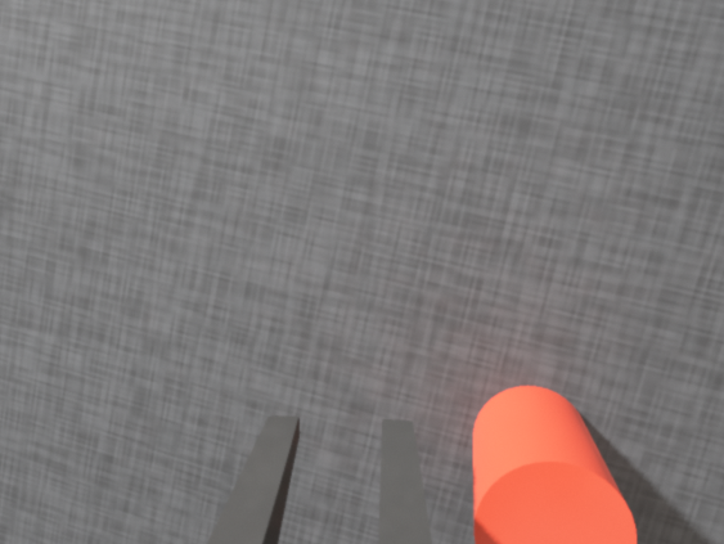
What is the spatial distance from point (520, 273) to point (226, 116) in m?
0.098

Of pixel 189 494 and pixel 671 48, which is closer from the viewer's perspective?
pixel 671 48

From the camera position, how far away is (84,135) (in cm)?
17.5

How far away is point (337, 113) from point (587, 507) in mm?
118

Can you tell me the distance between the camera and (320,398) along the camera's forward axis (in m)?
0.169

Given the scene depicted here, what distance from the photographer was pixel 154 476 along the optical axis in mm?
184

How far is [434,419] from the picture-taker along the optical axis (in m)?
0.163

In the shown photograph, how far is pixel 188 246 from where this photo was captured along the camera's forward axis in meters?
0.172

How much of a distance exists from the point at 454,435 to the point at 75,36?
0.169 metres

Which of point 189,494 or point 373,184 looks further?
point 189,494

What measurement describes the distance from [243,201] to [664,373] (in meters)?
0.131

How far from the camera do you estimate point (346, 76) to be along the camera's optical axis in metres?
0.156

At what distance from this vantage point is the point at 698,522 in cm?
15.1

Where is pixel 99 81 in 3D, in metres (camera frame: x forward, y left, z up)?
(0.172, 0.081, 0.059)

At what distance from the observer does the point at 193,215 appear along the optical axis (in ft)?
0.560

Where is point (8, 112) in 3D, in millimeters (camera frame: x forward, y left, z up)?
(179, 114, 51)
